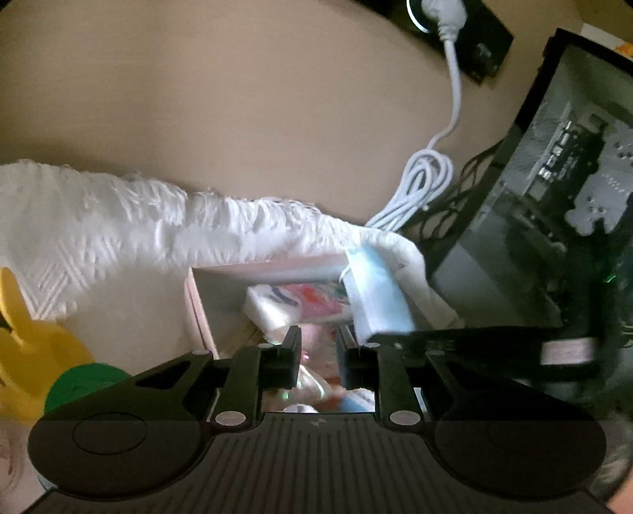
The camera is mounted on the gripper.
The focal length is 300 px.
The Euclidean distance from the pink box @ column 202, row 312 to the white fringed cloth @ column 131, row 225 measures 10.5 cm.
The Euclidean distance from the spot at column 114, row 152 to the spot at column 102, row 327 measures 14.8 cm.
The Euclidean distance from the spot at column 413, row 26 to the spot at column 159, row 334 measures 34.3 cm.
